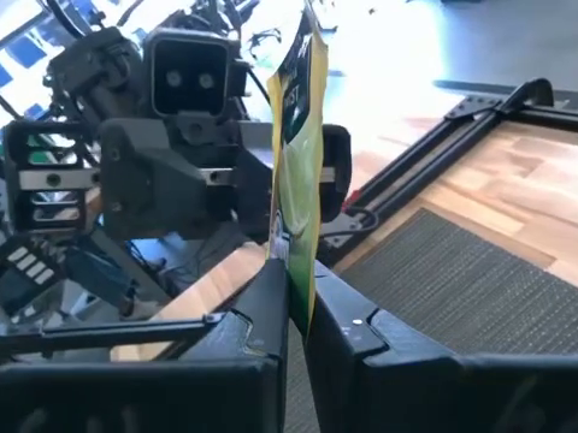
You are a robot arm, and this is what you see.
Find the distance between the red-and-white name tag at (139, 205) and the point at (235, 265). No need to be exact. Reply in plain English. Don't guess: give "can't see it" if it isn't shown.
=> can't see it
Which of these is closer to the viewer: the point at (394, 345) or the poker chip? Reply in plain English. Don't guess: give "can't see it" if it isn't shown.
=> can't see it
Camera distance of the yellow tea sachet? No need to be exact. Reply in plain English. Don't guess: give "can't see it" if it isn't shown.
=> Maybe 10 cm.
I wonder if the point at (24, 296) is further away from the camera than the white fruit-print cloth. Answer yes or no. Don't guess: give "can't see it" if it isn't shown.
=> can't see it
